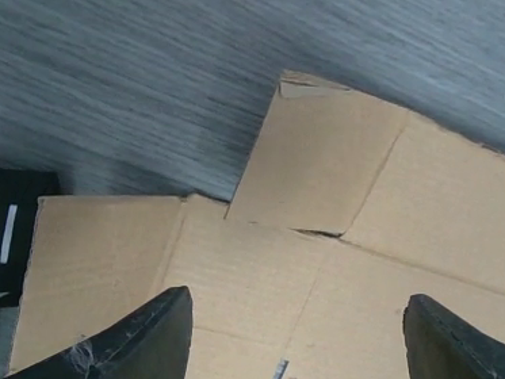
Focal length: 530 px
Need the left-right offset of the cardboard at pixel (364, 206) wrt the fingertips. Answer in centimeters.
I'd say 2.8 cm to the right.
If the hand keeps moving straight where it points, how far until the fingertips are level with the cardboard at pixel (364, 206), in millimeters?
Looks like 66 mm.
